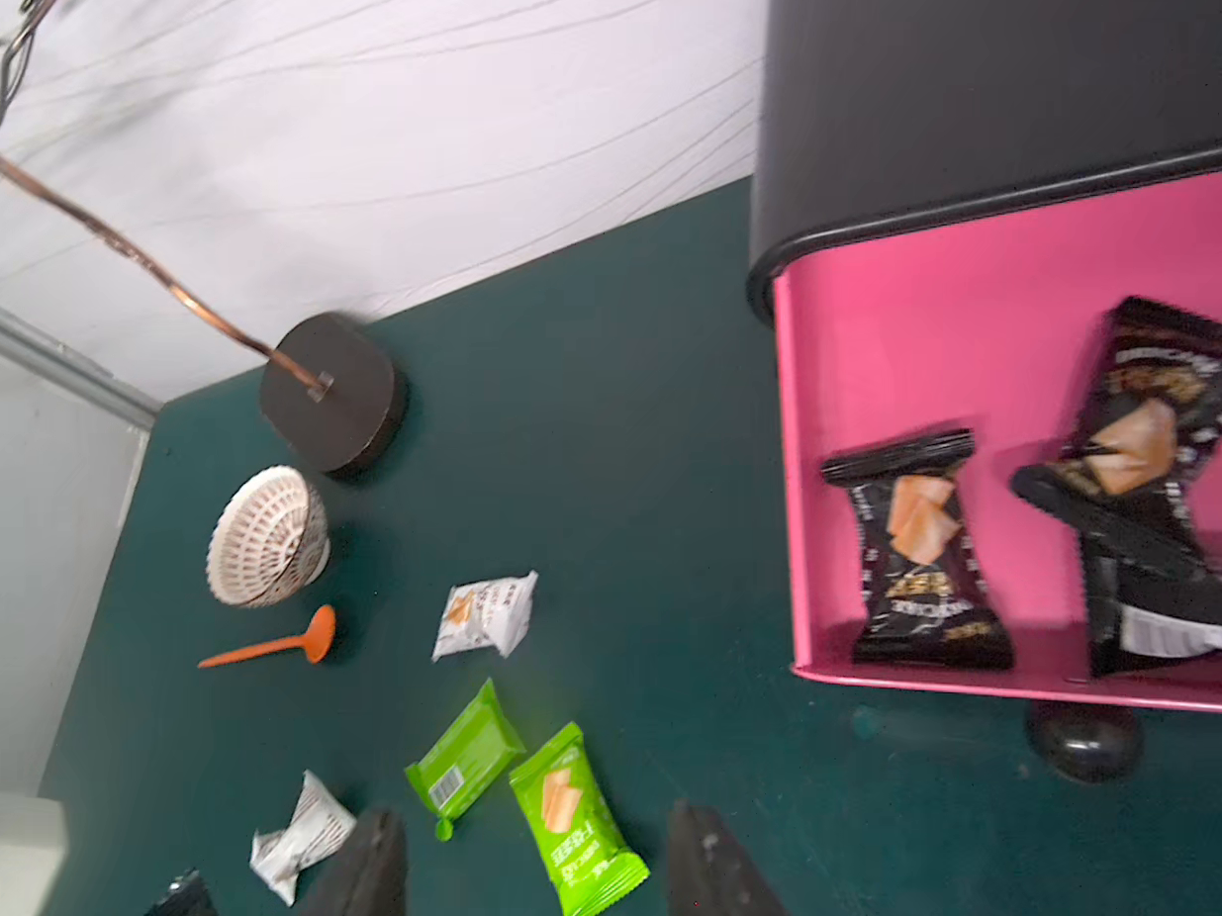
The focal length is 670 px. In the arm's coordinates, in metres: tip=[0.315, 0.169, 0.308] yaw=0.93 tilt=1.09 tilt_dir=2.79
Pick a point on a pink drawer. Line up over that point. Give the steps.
Pink drawer: pixel (1039, 233)
Spot straight below the gripper: (822, 901)
Gap right in the image ≈ 0.140 m
Gap up in the image ≈ 0.198 m
Image right, in the arm's axes = (cos(yaw), sin(yaw)) = (cos(0.93), sin(0.93)) = (0.598, 0.802)
Image up, in the arm's axes = (-sin(yaw), cos(yaw)) = (-0.802, 0.598)
Move = gap right × image right + gap up × image up = 0.140 × (0.598, 0.802) + 0.198 × (-0.802, 0.598) = (-0.075, 0.231) m
New position = tip + move = (0.315, 0.169) + (-0.075, 0.231) = (0.240, 0.400) m
Length of the move = √((-0.075)² + 0.231²) = 0.243 m
Lined up to begin with (within 0.02 m)? 0.243 ≥ 0.02, so no
